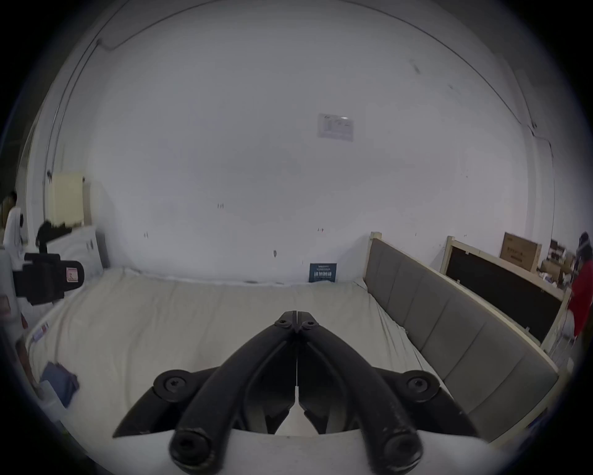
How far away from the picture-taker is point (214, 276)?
42.50 inches

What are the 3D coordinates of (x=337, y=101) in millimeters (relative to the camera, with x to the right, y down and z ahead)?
(255, -848, 862)

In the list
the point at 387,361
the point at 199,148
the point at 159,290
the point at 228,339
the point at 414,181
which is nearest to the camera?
the point at 387,361

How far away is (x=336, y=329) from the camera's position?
0.646 metres

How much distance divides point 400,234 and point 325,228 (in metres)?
0.562

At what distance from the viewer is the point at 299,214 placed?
102.4 centimetres

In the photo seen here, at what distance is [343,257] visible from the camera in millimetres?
1108

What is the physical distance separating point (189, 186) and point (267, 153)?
528 mm

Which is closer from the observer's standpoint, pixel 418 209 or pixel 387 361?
pixel 387 361

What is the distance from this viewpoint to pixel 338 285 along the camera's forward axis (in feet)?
3.379

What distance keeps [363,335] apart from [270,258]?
69.5 centimetres

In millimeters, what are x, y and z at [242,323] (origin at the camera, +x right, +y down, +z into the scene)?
(-230, 363, 672)

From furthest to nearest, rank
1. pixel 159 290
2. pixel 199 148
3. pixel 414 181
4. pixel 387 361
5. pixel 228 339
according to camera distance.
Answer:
1. pixel 414 181
2. pixel 199 148
3. pixel 159 290
4. pixel 228 339
5. pixel 387 361

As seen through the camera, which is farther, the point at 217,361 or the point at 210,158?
the point at 210,158

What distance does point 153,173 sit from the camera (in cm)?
88.1

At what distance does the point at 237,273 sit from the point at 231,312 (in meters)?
0.386

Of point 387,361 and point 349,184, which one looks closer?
point 387,361

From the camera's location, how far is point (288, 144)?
3.022 feet

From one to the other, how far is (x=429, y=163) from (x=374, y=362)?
1.322 m

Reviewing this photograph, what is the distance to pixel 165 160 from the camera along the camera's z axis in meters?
0.869

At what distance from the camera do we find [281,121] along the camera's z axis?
2.889 feet

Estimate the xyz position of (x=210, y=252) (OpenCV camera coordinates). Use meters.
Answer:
(-0.552, 0.096, 1.041)

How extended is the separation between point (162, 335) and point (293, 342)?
2.478ft
